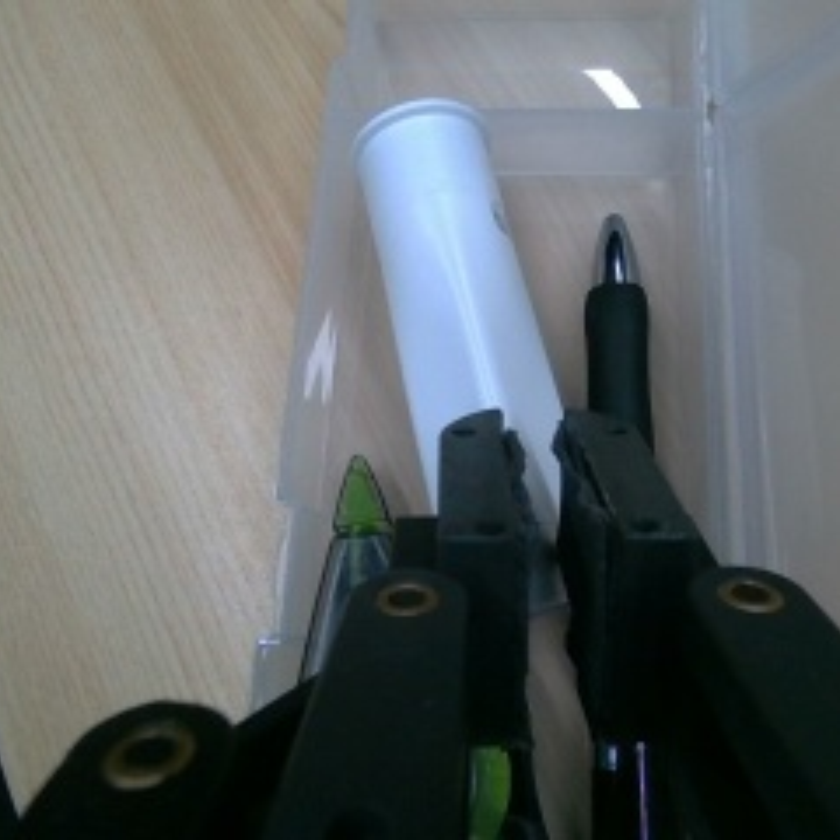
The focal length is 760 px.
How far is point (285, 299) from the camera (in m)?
0.155
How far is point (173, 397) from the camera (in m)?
0.151
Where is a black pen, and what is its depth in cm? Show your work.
Pixel: (617, 344)
Edges: (585, 333), (648, 331)
Span in the image = √((648 - 585)² + (333 - 331)²) = 63 px
Actual span ≈ 1.2 cm
Distance = focal length · actual span / span in the image = 760 · 1.2 / 63 = 14.5 cm
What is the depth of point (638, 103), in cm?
16.2
